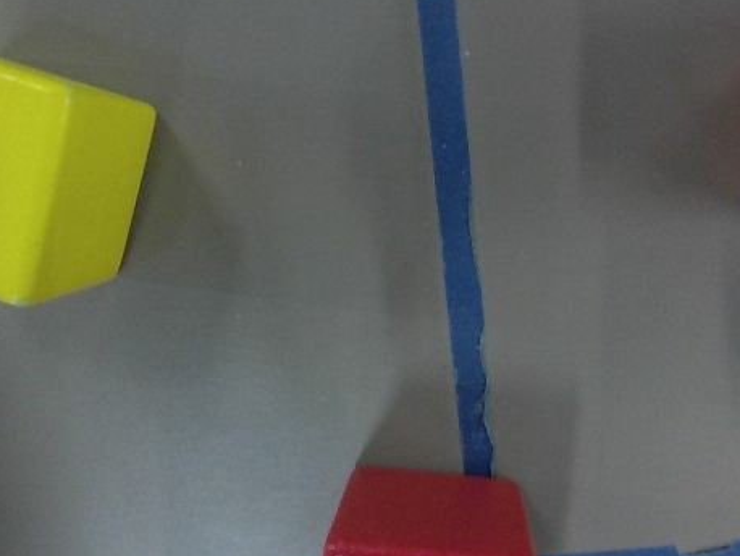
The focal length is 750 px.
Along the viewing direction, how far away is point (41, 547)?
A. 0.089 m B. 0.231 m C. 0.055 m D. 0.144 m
B
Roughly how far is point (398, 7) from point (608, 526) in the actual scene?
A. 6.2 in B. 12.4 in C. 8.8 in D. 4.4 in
A
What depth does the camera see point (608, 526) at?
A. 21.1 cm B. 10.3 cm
A
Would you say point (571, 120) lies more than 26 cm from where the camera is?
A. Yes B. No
B
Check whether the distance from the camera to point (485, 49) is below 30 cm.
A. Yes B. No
A
